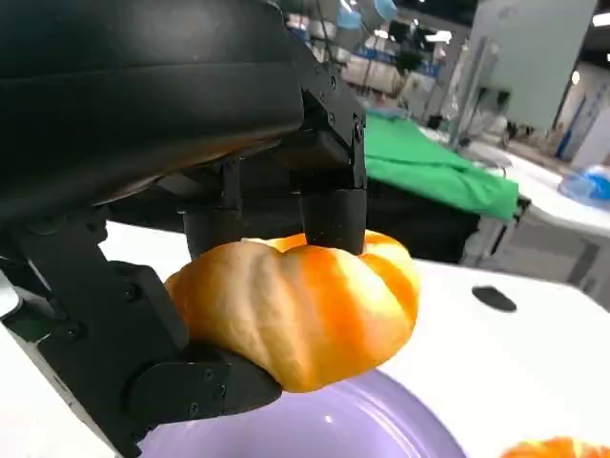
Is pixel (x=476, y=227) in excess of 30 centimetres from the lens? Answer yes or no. yes
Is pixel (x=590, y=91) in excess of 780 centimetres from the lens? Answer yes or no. no
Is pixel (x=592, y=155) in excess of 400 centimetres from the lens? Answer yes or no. yes
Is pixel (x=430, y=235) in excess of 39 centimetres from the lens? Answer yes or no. yes
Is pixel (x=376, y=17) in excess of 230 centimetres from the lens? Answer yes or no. no
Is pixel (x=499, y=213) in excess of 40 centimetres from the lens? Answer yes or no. yes
